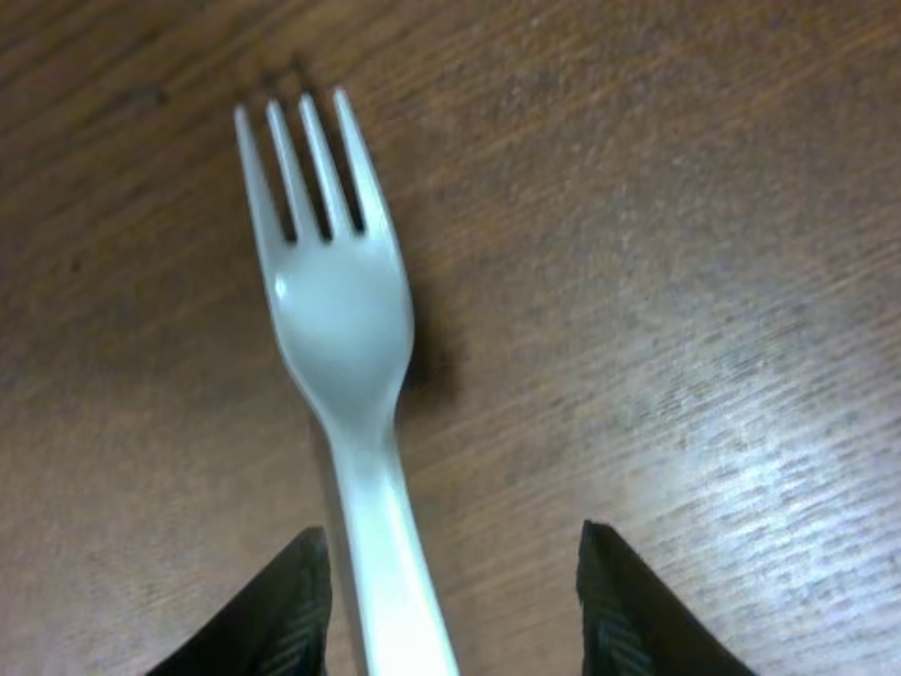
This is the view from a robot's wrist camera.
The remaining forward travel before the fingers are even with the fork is 33 mm.
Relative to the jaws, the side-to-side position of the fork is 19 mm left.
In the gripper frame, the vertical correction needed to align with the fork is 32 mm up.
